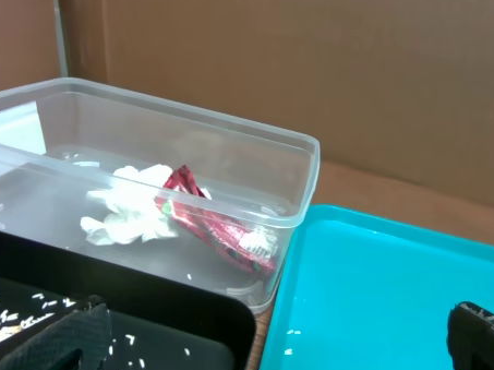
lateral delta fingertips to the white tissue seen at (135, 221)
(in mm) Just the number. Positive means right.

-121

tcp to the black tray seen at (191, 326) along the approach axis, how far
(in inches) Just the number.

5.0

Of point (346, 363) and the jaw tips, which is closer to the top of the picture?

the jaw tips

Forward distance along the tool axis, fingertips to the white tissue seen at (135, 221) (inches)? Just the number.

7.2

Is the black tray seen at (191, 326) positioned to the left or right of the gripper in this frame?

left

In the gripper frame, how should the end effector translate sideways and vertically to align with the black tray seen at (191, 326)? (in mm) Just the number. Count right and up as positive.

(-69, -140)

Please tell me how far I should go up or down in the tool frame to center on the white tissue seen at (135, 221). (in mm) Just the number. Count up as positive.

-79

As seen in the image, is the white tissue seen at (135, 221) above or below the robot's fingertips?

above

